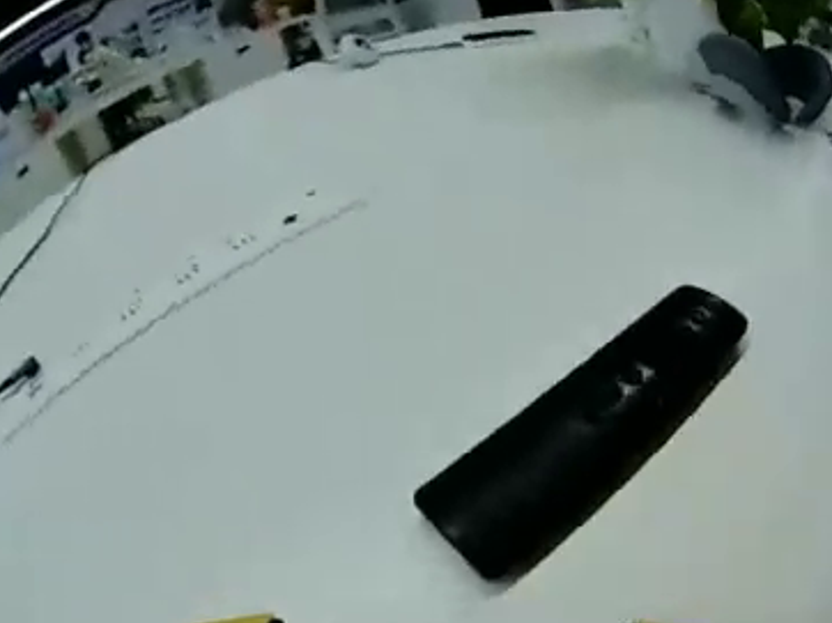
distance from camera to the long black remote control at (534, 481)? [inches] Around 6.0 in
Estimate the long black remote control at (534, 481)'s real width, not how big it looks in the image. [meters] Around 0.042 m
